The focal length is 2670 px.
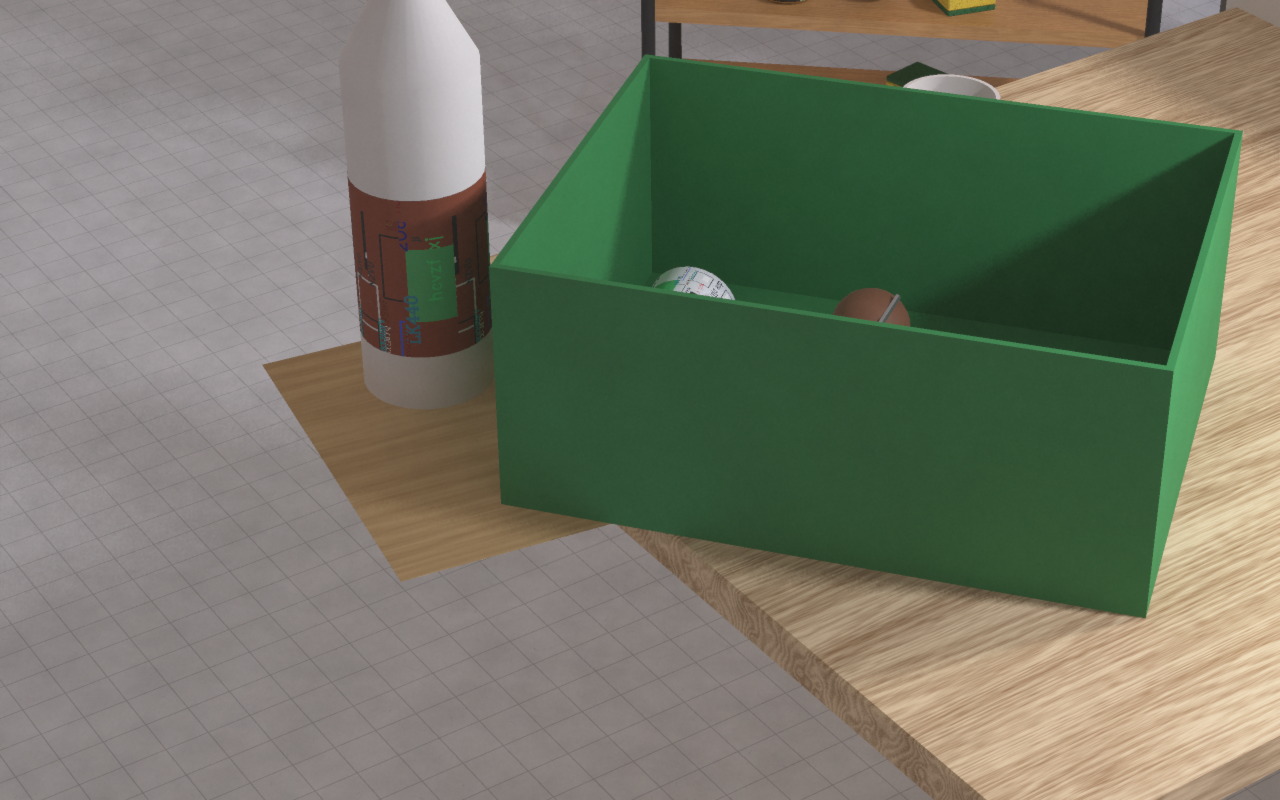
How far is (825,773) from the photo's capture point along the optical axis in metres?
2.370

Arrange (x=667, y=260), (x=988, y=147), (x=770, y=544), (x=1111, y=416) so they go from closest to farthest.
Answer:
(x=1111, y=416) → (x=770, y=544) → (x=988, y=147) → (x=667, y=260)

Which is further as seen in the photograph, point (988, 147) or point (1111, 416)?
point (988, 147)

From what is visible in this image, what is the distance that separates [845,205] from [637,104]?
0.158m

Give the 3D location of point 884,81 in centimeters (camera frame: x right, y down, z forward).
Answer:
(28.8, -37.6, 315.2)

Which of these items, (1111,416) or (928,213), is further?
(928,213)

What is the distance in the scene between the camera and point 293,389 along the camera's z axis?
1.776 metres

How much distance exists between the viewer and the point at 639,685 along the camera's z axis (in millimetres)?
2478

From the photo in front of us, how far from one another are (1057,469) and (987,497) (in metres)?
0.047

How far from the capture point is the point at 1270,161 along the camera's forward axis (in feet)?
6.658

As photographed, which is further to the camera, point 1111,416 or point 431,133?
point 431,133

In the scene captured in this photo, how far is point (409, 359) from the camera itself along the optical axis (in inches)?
68.24

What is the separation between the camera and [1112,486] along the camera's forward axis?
1.515m

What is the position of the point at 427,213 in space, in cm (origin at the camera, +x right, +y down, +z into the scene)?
(-13.3, -11.7, 167.5)

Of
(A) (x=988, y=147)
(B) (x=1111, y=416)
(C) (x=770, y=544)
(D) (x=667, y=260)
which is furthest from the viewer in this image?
(D) (x=667, y=260)

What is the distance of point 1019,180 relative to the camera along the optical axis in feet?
5.792

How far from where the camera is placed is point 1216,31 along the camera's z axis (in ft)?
7.296

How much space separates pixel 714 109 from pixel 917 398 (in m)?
0.362

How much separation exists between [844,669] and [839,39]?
222.5cm

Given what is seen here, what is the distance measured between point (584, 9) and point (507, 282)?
221.8cm

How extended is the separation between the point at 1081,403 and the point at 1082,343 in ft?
1.052

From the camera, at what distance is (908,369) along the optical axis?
4.974 feet

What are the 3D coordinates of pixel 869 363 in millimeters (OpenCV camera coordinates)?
(131, -21, 1522)
